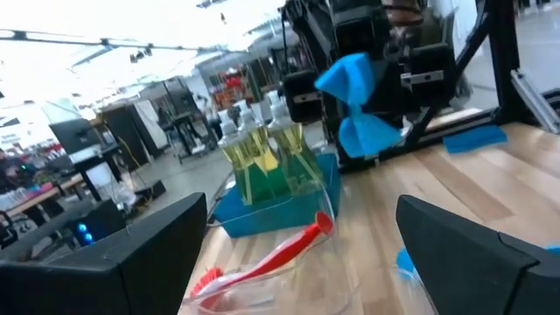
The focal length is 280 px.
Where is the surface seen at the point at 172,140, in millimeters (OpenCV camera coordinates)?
(-2064, -378, 5339)

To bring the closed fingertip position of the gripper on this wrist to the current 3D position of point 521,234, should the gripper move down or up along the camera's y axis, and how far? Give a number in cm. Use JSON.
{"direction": "down", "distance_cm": 7.3}

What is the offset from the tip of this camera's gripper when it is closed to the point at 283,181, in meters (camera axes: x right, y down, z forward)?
(-0.007, 0.024, 0.467)

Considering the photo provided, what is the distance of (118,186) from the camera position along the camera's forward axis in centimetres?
420.8

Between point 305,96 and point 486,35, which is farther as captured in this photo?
point 486,35

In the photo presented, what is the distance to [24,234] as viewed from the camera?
119.50 inches

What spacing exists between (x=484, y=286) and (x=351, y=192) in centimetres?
56.1

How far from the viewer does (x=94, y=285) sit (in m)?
0.051

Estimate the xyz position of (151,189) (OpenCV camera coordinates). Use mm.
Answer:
(-2065, 459, 4473)

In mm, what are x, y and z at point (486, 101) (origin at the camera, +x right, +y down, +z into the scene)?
(496, -142, 680)

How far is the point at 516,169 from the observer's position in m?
0.476

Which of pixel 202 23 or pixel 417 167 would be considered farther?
pixel 202 23

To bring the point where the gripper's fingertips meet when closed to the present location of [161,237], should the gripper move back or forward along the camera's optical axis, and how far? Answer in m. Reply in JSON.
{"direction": "back", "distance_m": 0.037}

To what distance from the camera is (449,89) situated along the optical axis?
287 mm

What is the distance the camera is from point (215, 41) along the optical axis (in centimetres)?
500.2

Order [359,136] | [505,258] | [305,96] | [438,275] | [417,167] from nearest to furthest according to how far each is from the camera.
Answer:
[505,258] < [438,275] < [359,136] < [305,96] < [417,167]

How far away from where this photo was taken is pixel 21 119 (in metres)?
3.693

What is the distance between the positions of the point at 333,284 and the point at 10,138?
15.449ft

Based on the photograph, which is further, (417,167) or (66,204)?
(66,204)

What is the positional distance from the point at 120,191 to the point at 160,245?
477.1 cm

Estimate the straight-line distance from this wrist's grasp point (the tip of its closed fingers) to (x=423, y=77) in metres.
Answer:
0.248

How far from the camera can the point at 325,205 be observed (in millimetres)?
519

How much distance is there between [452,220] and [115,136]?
5195mm

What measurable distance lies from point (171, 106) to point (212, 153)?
3.742ft

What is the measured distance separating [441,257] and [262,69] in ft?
17.498

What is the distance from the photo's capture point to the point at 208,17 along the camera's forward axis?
15.972 feet

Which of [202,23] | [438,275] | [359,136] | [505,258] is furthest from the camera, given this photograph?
[202,23]
